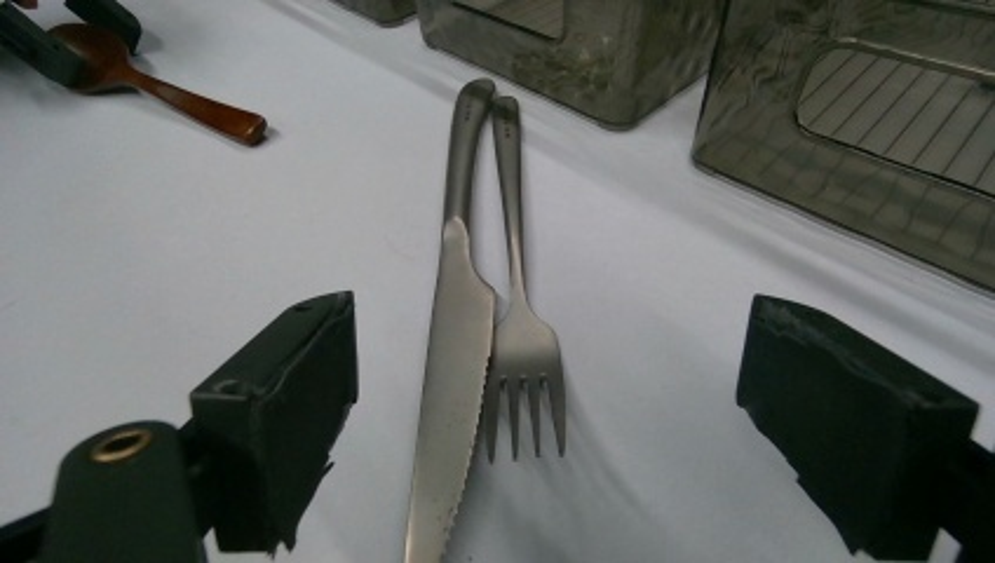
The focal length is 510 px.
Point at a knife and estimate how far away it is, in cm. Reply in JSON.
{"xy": [461, 334], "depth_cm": 15.8}
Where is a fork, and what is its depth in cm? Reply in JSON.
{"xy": [526, 364], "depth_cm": 15.2}
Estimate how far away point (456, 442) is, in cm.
13.3
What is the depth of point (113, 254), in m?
0.206
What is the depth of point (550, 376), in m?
0.148
